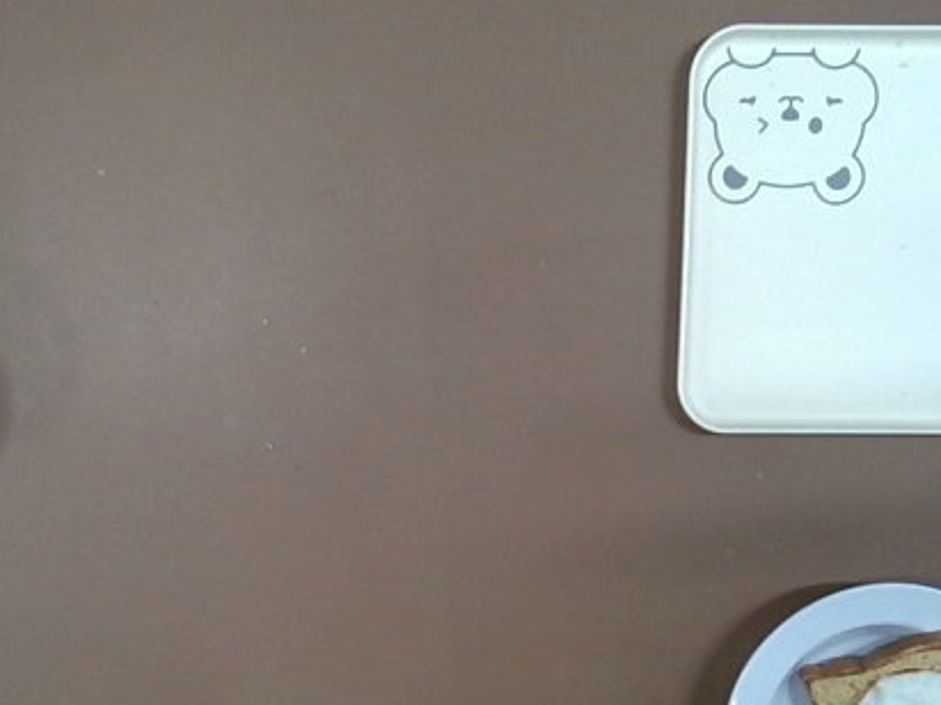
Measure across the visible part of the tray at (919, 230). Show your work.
True size ≈ 26.8 cm
Opposite edges: (914, 431), (917, 28)
Size in pixels = √((917 − 914)² + (431 − 28)²) = 403 px
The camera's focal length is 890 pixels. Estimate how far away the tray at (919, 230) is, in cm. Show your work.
Distance from the camera = focal length × true size / size in pixels = 890 × 26.8 / 403 = 59.2 cm
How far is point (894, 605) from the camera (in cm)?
59.9
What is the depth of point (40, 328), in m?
0.616
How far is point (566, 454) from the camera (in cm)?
62.2
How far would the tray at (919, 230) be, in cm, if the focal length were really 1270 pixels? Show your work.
Distance from the camera = focal length × true size / size in pixels = 1270 × 26.8 / 403 = 84.5 cm
